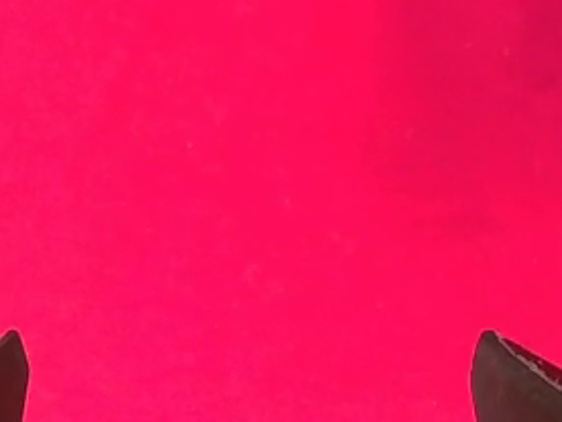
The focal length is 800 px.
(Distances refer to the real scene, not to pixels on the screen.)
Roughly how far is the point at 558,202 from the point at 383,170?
0.168ft

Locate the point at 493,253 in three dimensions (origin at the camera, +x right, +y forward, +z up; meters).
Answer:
(0.063, 0.239, -0.013)

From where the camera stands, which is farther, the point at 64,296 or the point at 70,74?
the point at 64,296

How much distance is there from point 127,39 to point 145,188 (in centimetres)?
4.7

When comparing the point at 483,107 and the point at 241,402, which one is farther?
the point at 241,402

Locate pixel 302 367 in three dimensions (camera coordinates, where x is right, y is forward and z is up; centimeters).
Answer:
(0.7, 26.2, -5.2)

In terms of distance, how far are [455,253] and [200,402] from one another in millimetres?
102

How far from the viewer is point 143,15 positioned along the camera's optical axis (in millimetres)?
246

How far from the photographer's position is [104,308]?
0.27 meters

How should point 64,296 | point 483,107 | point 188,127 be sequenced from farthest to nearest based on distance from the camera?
point 64,296
point 188,127
point 483,107

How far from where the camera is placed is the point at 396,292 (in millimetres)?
249

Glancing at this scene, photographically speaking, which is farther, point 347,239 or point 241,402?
point 241,402

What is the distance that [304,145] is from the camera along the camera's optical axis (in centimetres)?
24.5

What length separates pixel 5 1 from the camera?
0.836 feet

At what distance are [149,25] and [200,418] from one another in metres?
0.13

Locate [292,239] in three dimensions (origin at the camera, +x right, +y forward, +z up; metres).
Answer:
(0.003, 0.253, -0.009)

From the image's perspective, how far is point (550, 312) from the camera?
240 mm

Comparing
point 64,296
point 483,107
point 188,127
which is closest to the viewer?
point 483,107

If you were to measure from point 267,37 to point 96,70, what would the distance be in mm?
57

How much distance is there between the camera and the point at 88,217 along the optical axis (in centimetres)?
26.7

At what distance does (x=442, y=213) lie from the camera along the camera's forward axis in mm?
240

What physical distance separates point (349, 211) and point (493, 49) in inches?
2.46

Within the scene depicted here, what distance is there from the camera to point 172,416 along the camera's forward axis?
0.28m
